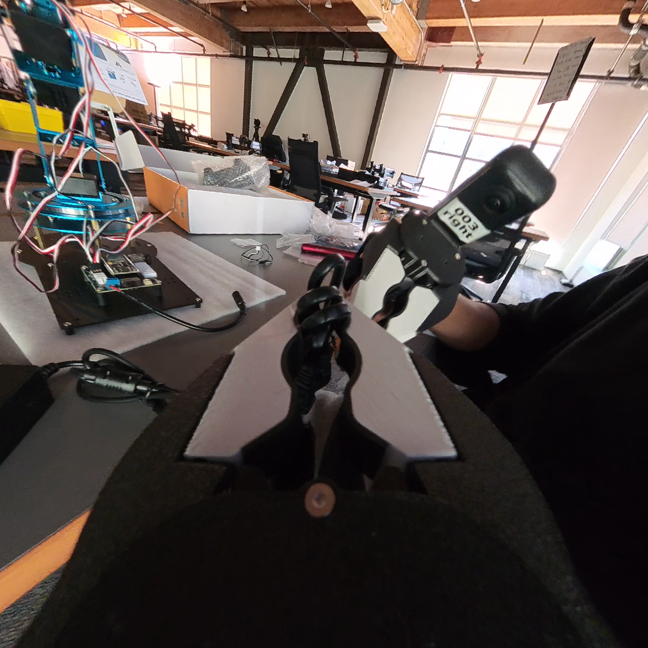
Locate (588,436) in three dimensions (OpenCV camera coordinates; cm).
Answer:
(20.6, 8.8, 21.2)

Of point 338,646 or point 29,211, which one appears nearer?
point 338,646

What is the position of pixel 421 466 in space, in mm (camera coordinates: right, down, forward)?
(22, 32, 61)

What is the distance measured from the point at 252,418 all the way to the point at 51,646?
44 millimetres

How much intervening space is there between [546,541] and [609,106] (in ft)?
22.66

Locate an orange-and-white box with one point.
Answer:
[224,207]

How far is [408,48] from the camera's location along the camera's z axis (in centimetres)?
472.0

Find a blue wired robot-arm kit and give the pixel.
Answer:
[70,196]

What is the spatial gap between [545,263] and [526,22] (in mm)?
3595

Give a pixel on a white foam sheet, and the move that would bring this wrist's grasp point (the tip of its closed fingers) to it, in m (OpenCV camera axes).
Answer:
(217, 273), offset (-0.167, -0.065, 0.275)

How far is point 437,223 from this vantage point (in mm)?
244

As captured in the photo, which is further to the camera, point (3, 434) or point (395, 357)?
point (3, 434)

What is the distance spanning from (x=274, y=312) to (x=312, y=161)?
2.38m

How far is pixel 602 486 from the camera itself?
7.48 inches

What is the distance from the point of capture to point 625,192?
13.543ft

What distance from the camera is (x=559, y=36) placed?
4100mm

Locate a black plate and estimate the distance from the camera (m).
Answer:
(119,298), 0.304 m

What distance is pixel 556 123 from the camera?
457.2cm

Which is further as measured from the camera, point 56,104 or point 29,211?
point 56,104

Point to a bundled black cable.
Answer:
(327, 270)

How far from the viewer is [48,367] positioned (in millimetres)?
202

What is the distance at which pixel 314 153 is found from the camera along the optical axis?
226.2cm
